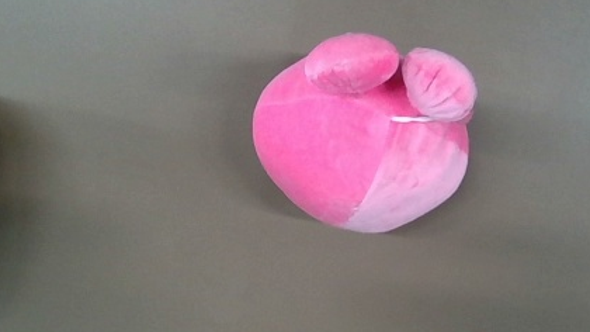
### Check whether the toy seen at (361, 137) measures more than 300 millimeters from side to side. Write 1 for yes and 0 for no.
0

